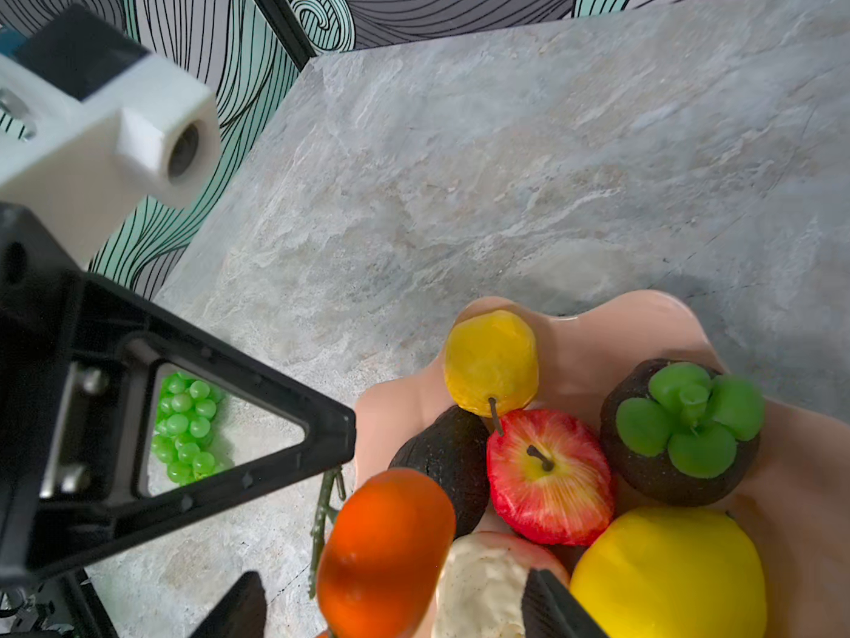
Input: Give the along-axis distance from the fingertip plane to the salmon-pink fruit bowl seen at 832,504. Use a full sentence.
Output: Looking down the gripper's axis, the fingertips are behind the salmon-pink fruit bowl seen at 832,504 by 5.5 centimetres.
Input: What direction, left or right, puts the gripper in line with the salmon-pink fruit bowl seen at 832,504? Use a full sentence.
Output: Aligning the TCP with the salmon-pink fruit bowl seen at 832,504 requires a shift to the right.
